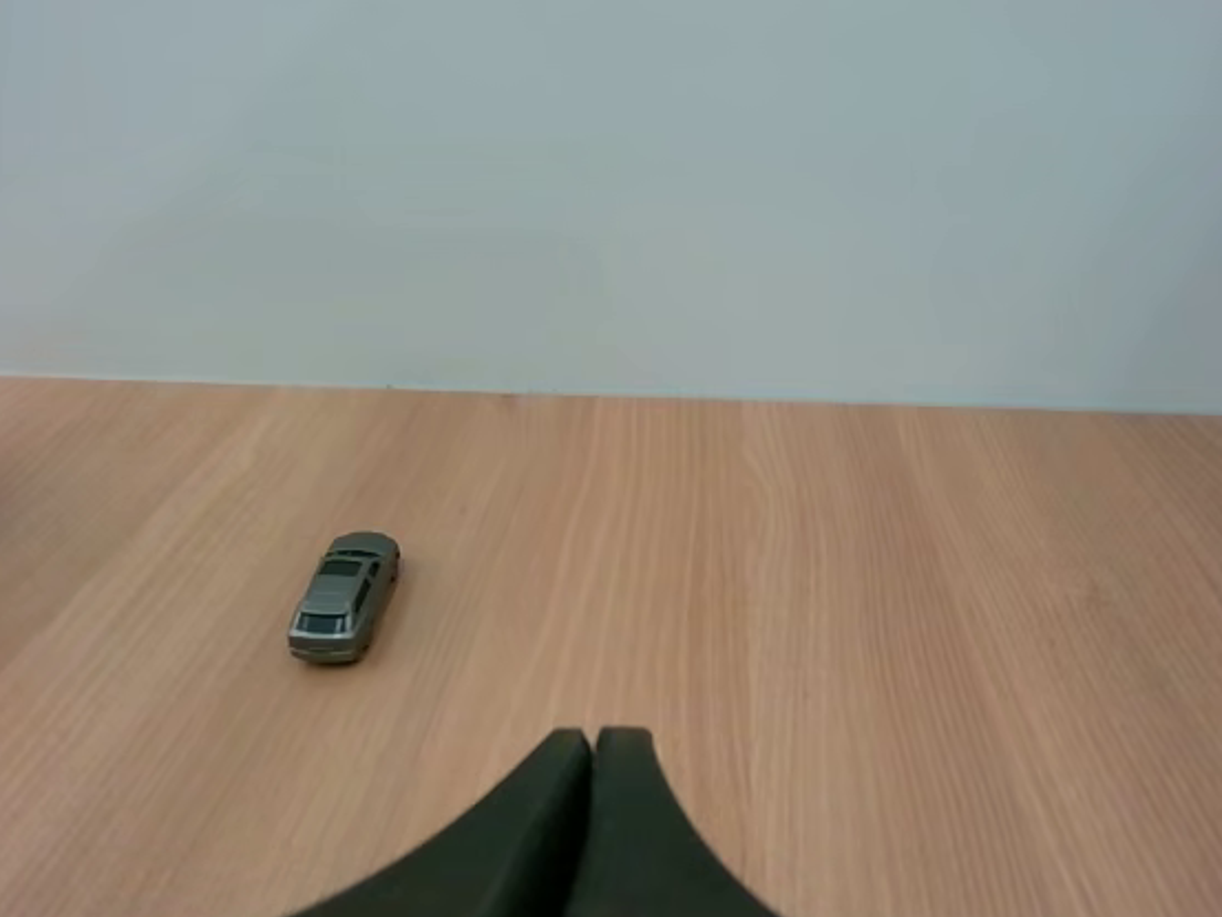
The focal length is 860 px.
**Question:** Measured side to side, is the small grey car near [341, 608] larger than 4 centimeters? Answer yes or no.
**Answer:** No

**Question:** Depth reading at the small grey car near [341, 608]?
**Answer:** Approximately 30.4 centimeters

